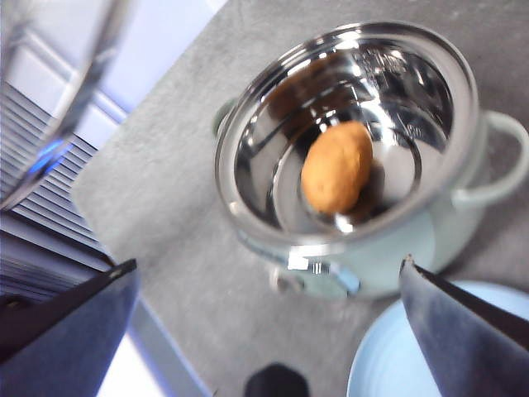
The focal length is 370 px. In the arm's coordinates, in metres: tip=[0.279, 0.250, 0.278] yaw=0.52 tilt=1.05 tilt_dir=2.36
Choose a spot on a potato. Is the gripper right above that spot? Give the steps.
Potato: pixel (336, 168)
Going straight down, the gripper lands at: (392, 385)
Error right in the picture ≈ -0.002 m
Error up in the picture ≈ 0.163 m
Picture right, in the arm's axes = (cos(yaw), sin(yaw)) = (cos(0.52), sin(0.52)) = (0.868, 0.497)
Picture up, in the arm's axes = (-sin(yaw), cos(yaw)) = (-0.497, 0.868)
Move = error right × picture right + error up × picture up = -0.002 × (0.868, 0.497) + 0.163 × (-0.497, 0.868) = (-0.083, 0.140) m
Goal = tip + move = (0.279, 0.250) + (-0.083, 0.140) = (0.196, 0.390) m
Length of the move = √((-0.083)² + 0.140²) = 0.163 m
Lined up (within 0.02 m)? 0.163 ≥ 0.02, so no
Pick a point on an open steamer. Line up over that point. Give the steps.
Open steamer: pixel (398, 240)
Going straight down, the gripper lands at: (392, 385)
Error right in the picture ≈ 0.037 m
Error up in the picture ≈ 0.077 m
Picture right, in the arm's axes = (cos(yaw), sin(yaw)) = (cos(0.52), sin(0.52)) = (0.868, 0.497)
Picture up, in the arm's axes = (-sin(yaw), cos(yaw)) = (-0.497, 0.868)
Move = error right × picture right + error up × picture up = 0.037 × (0.868, 0.497) + 0.077 × (-0.497, 0.868) = (-0.006, 0.085) m
Goal = tip + move = (0.279, 0.250) + (-0.006, 0.085) = (0.273, 0.335) m
Length of the move = √((-0.006)² + 0.085²) = 0.085 m
Lined up before moving (within 0.02 m)? 0.085 ≥ 0.02, so no
